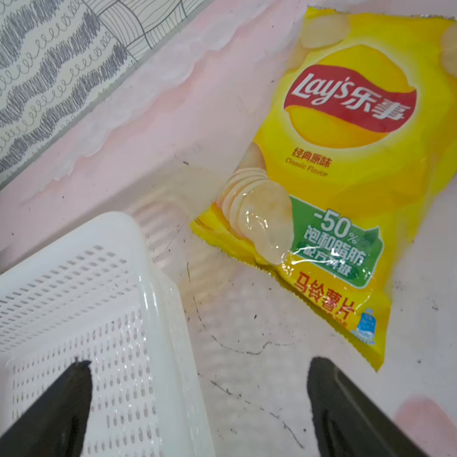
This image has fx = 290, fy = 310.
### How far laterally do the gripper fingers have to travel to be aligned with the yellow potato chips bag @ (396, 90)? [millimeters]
Should be 127 millimeters to the right.

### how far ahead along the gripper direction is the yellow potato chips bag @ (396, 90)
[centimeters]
Roughly 13.6 centimeters ahead of the tips.

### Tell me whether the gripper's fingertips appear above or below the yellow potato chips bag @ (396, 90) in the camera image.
The gripper's fingertips appear below the yellow potato chips bag @ (396, 90) in the camera image.

